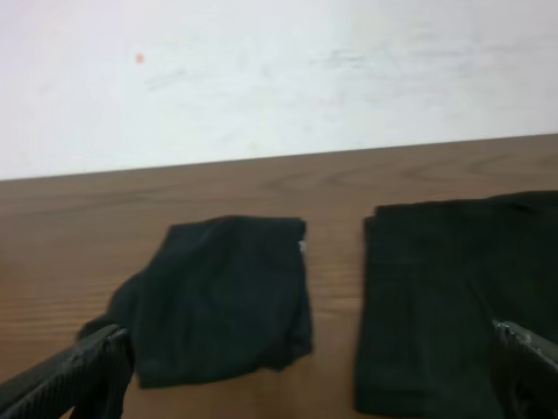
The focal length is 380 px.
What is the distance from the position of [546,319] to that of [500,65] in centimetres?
40.7

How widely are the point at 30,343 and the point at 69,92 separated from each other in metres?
0.372

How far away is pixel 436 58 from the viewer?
525mm

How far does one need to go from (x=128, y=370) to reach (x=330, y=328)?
22.9 cm

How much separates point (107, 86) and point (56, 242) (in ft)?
0.763

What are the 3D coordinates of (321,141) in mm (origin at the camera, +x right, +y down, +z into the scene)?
(68, -107, 591)

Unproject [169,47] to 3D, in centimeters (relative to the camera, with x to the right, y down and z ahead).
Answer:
(-14.8, -22.1, 52.6)

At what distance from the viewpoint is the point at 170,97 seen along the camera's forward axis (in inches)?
22.05

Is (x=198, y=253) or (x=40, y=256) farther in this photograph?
(x=40, y=256)

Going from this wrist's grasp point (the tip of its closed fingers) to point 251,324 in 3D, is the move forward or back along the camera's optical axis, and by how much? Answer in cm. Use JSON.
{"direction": "forward", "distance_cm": 19.3}

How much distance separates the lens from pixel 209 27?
0.512m

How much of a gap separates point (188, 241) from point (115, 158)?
31.3 cm

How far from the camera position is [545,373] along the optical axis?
6.8 cm

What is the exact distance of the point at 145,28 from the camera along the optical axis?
51.5 cm

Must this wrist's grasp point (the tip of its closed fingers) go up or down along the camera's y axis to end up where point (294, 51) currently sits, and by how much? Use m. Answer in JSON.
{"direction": "up", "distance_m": 0.253}

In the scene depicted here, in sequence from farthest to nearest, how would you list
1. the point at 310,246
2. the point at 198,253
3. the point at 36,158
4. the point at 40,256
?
the point at 36,158
the point at 40,256
the point at 310,246
the point at 198,253

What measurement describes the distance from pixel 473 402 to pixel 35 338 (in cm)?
34.8

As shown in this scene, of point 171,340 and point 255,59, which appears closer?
point 171,340

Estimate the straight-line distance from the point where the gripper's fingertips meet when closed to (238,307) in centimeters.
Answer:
21.4

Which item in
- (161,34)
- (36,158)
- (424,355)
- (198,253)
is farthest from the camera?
(36,158)

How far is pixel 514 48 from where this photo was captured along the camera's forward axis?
0.514 metres

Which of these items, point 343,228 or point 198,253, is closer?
point 198,253

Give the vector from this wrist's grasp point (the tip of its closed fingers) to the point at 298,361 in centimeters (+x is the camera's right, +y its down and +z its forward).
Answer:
(0.7, 8.0, 18.6)

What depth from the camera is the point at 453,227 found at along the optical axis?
0.385m

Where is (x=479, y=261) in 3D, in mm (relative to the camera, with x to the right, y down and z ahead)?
(188, 49, 337)

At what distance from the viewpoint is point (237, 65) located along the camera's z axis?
0.536 m

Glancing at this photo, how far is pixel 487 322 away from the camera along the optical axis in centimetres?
28.1
